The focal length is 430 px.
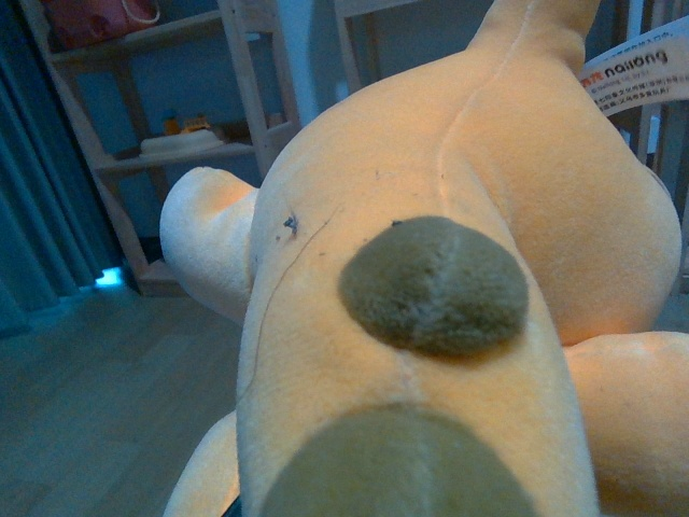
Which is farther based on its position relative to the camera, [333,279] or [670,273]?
[670,273]

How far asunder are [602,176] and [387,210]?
0.187 ft

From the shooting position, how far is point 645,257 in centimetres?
9.5

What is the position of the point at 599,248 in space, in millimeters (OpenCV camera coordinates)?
(55, -3, 93)

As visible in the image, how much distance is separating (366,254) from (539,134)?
0.057 meters

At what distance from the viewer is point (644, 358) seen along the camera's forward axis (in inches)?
3.28

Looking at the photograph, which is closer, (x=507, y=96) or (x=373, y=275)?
(x=373, y=275)

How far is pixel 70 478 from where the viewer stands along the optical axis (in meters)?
0.838

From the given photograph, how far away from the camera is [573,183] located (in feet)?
0.300

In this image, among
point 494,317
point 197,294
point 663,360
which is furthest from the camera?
point 197,294

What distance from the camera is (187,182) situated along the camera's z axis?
0.444 ft

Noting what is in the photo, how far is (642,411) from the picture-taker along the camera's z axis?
7.8cm

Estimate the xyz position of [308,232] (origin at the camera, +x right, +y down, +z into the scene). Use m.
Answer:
(-0.006, -0.005, 0.072)

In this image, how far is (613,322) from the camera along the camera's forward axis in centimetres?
9.6

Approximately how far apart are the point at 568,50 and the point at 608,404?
94 millimetres

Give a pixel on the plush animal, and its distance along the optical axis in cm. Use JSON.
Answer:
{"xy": [431, 279], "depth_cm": 5.6}

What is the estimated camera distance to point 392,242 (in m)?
0.061

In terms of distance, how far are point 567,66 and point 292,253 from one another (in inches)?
3.88
